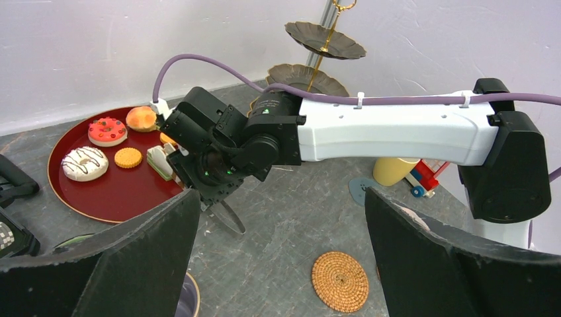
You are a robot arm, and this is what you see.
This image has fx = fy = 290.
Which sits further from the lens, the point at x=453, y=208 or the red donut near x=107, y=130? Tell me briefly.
The point at x=453, y=208 is the more distant one.
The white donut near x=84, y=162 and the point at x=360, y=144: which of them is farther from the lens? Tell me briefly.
My answer is the white donut near x=84, y=162.
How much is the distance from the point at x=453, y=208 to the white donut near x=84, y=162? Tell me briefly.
Around 0.821 meters.
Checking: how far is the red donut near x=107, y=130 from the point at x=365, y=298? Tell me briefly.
Approximately 0.583 meters.
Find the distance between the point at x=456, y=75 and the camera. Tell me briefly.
Roughly 0.693 meters from the viewpoint.
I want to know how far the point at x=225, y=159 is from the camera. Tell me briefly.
Close to 0.333 meters.
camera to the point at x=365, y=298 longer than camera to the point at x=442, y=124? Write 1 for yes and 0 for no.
1
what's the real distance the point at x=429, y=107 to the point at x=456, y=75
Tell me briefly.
The distance is about 0.532 meters.
